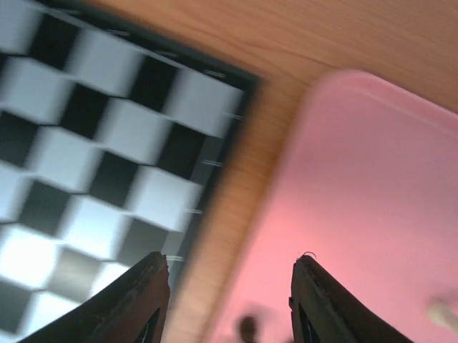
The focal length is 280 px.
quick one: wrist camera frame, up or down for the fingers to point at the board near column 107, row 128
up
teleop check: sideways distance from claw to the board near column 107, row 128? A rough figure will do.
77 mm left
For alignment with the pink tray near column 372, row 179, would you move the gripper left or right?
right
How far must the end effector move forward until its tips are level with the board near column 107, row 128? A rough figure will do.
approx. 91 mm
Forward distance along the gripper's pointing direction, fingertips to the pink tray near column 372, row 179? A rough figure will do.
approx. 104 mm
